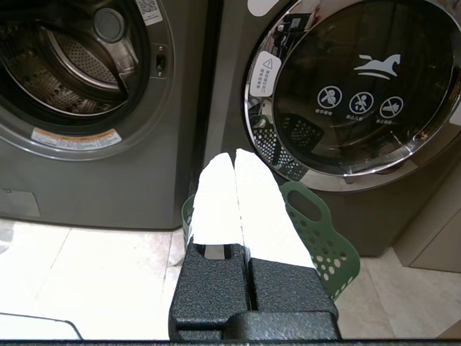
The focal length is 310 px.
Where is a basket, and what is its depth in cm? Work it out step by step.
Location: (321, 240)
Edges: (297, 182), (348, 284)
Size in pixels = √((348 − 297)² + (284 − 182)²) = 114 px
Real size ≈ 26.1 cm
Distance = focal length × real size ÷ size in pixels = 310 × 26.1 ÷ 114 = 71.0 cm
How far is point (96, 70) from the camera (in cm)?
124.1
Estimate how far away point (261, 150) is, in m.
0.803
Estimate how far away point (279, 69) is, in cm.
68.0
